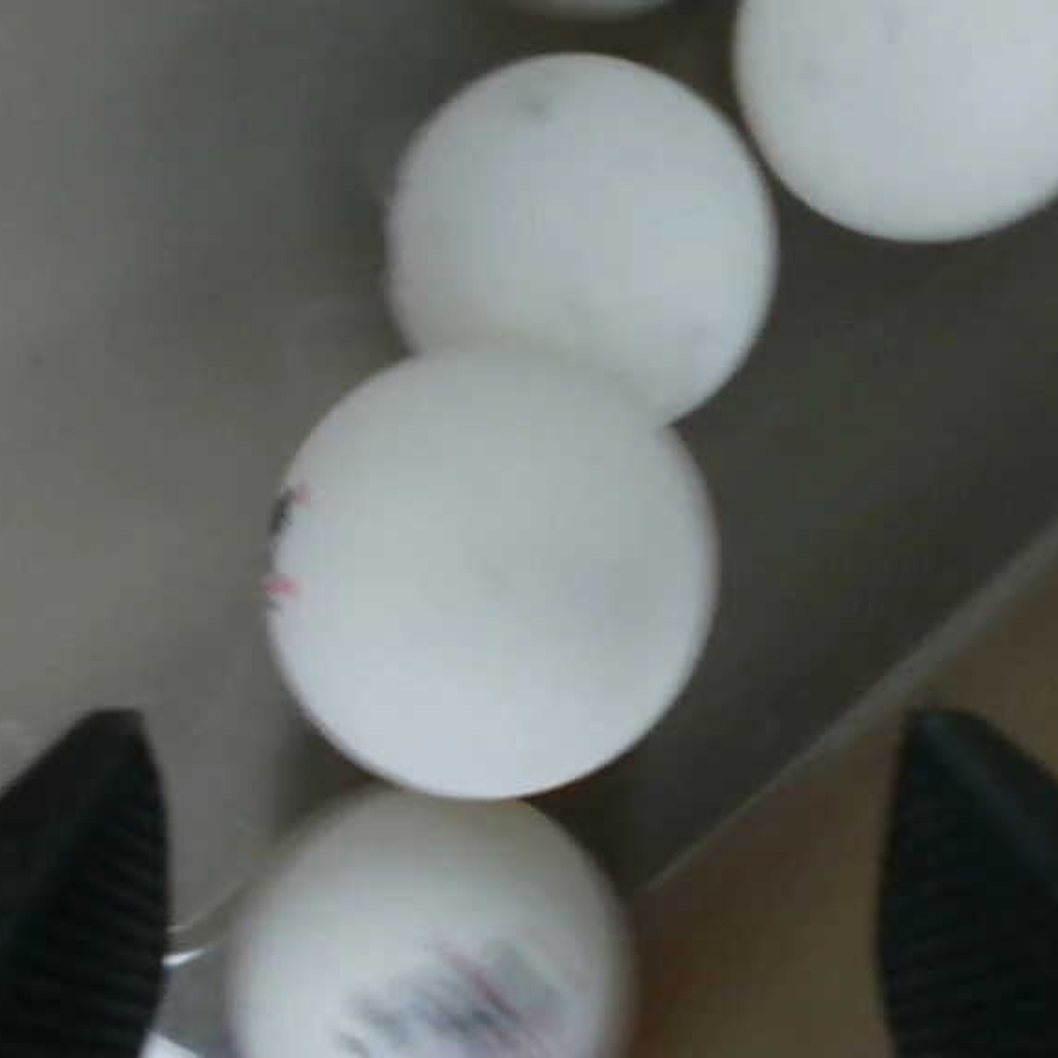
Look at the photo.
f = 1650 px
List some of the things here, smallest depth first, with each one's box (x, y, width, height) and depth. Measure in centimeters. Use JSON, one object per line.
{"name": "white ping pong ball", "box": [268, 351, 450, 446], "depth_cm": 15.8}
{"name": "white ping pong ball", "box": [388, 55, 389, 366], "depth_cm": 16.3}
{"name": "white ping pong ball", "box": [226, 788, 408, 270], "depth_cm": 16.4}

